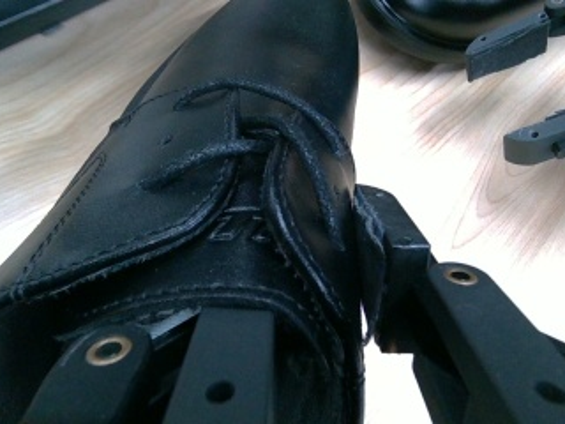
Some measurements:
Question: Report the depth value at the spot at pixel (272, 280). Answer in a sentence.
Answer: The camera depth at the spot at pixel (272, 280) is 2.8 inches.

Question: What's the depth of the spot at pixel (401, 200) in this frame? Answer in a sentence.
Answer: The camera is separated from the spot at pixel (401, 200) by 8.7 inches.

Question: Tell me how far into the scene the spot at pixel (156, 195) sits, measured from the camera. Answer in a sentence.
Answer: The distance from the camera to the spot at pixel (156, 195) is 3.3 inches.

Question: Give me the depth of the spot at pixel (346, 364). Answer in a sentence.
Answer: From the lens, the spot at pixel (346, 364) is about 2.9 inches away.

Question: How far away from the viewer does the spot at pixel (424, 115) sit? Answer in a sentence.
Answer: Seen from the camera, the spot at pixel (424, 115) lies at a depth of 9.7 inches.

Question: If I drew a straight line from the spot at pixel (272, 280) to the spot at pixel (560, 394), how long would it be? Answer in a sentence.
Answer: As the crow flies, the spot at pixel (272, 280) to the spot at pixel (560, 394) is 1.8 inches.

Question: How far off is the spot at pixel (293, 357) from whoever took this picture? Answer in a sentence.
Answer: The distance from the camera to the spot at pixel (293, 357) is 2.8 inches.

